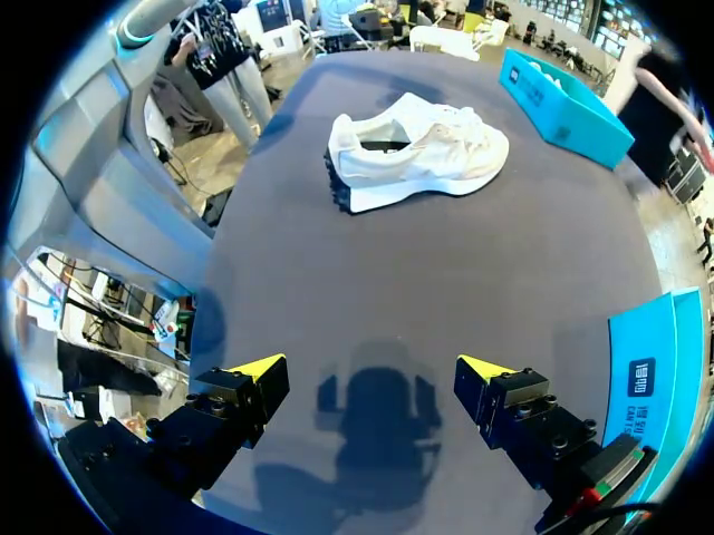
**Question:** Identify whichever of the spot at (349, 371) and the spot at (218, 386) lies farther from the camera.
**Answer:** the spot at (349, 371)

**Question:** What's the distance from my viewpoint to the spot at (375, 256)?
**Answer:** 287 mm

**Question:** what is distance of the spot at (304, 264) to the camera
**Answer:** 289 mm

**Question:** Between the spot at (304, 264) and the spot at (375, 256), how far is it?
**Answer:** 91 mm

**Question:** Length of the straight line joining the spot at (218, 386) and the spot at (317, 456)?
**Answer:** 221 mm

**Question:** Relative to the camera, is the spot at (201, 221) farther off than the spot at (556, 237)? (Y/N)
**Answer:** Y

